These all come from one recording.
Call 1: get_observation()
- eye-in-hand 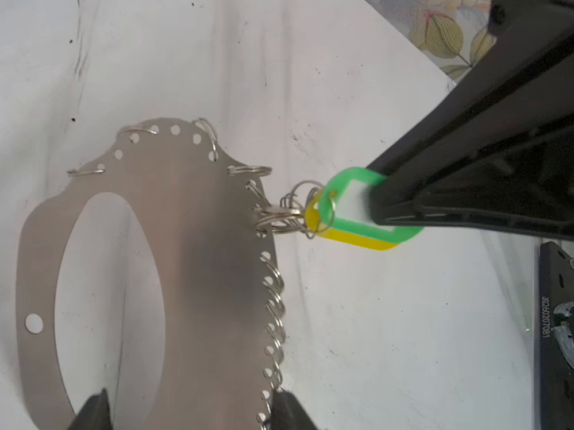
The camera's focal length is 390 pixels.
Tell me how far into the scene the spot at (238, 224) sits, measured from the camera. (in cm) 16.2 centimetres
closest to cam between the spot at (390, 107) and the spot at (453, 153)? The spot at (453, 153)
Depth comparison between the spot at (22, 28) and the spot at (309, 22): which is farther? The spot at (309, 22)
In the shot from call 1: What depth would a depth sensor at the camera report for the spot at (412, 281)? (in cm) 35.9 centimetres
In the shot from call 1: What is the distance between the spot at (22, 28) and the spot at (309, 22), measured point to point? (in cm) 29.0 centimetres
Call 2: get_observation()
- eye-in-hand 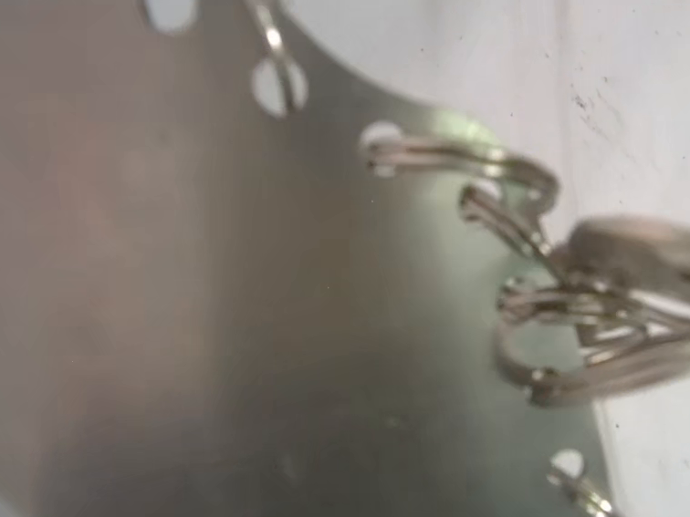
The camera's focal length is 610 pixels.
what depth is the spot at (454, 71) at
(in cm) 21.5 centimetres
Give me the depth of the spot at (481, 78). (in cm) 22.0 centimetres
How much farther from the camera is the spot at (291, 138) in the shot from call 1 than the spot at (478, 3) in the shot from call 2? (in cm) 10.3 centimetres
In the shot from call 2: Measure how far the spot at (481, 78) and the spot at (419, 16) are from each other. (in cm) 2.9 centimetres
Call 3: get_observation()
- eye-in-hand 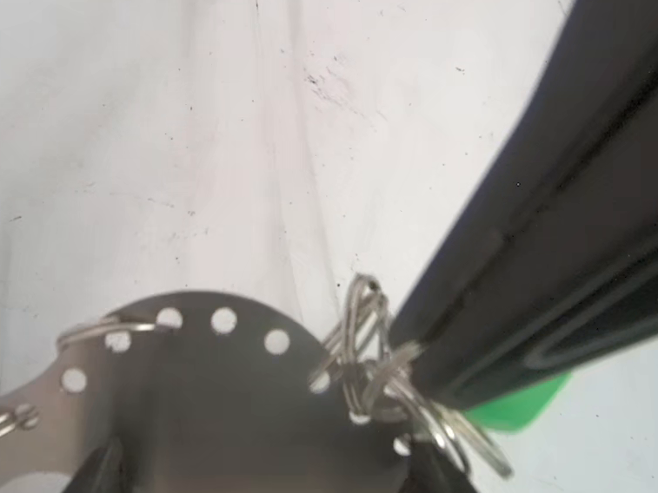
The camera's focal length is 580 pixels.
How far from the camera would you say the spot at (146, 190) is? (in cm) 23.2 centimetres
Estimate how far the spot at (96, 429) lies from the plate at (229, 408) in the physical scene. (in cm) 2.4 centimetres
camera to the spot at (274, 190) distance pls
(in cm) 26.0 centimetres
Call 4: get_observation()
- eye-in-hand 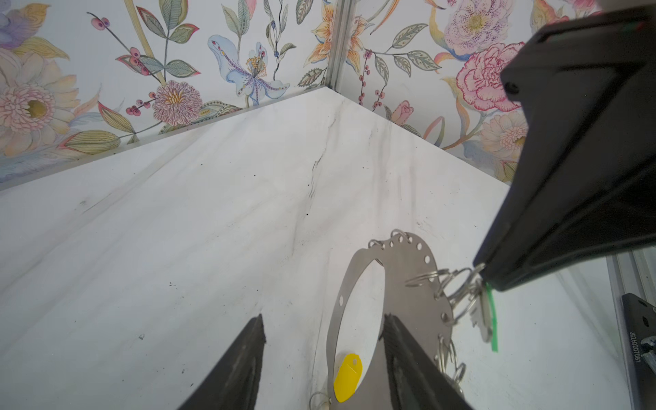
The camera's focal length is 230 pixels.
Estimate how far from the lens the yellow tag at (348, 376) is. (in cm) 22.0 centimetres
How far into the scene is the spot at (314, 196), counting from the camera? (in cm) 38.0 centimetres
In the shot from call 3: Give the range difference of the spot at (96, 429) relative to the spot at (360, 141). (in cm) -18.9 centimetres
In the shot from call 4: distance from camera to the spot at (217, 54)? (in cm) 45.2 centimetres
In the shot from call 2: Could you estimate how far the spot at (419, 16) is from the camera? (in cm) 21.9 centimetres
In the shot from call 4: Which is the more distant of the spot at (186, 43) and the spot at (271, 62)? The spot at (271, 62)
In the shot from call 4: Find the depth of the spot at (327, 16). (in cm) 61.5 centimetres
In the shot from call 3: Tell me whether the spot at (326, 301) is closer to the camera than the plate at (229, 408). No
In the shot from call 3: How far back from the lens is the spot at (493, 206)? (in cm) 7.1 centimetres
